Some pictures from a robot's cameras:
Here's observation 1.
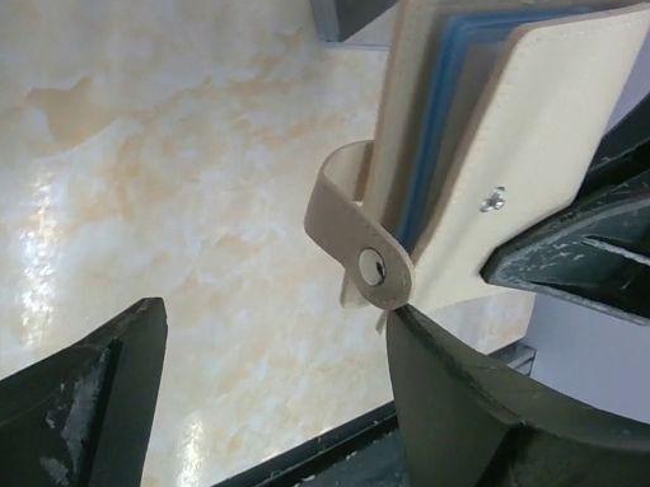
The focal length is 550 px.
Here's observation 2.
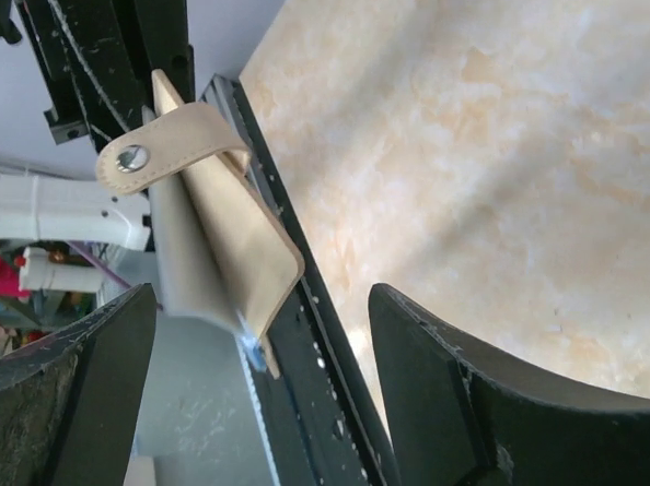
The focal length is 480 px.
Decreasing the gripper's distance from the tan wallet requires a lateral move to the left.
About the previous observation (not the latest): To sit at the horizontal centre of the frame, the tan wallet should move left.
